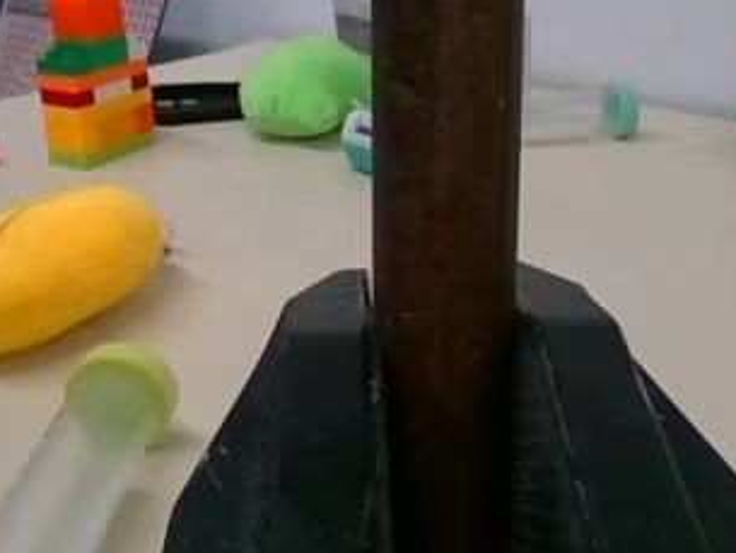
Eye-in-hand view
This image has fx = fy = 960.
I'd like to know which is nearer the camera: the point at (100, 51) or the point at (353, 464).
The point at (353, 464), it seems.
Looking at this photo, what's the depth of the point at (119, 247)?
410 mm, roughly.
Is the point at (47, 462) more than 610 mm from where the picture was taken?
Nope
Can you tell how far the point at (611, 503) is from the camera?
Depth: 64 mm.
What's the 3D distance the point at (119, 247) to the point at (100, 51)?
It's about 276 mm.
